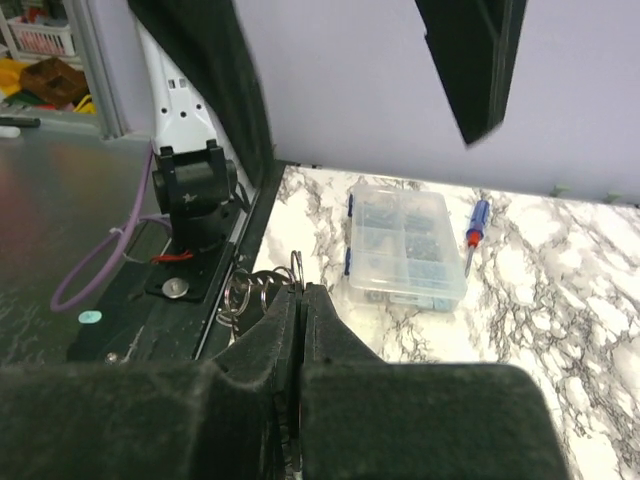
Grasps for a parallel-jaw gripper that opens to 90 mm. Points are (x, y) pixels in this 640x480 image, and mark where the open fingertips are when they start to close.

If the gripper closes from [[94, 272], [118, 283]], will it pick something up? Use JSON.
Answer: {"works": true}

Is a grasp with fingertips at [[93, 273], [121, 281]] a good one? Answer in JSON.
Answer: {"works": true}

